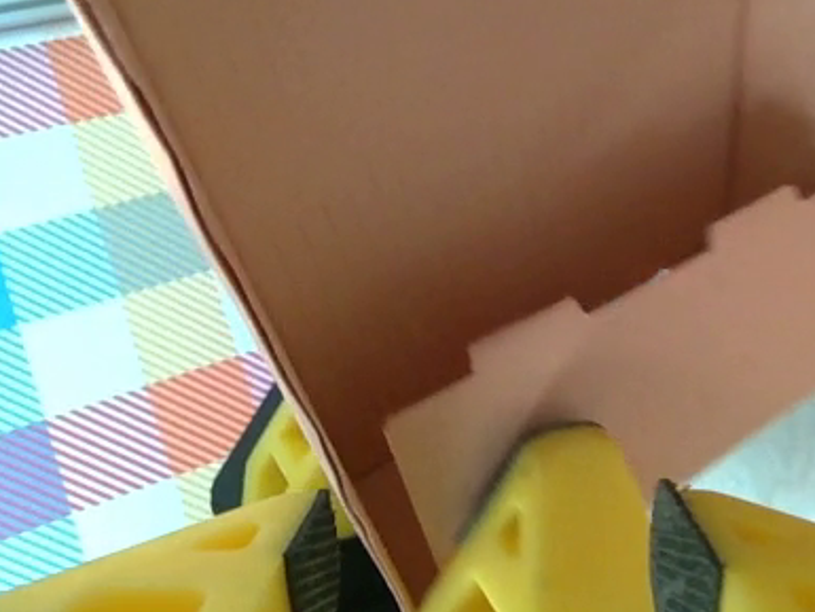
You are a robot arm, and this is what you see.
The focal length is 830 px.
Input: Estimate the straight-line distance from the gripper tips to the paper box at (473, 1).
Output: approximately 6.8 cm
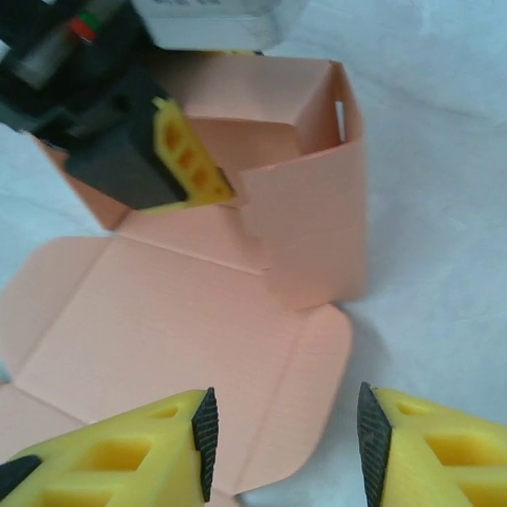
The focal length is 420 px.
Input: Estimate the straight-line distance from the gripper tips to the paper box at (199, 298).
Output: approximately 14.5 cm
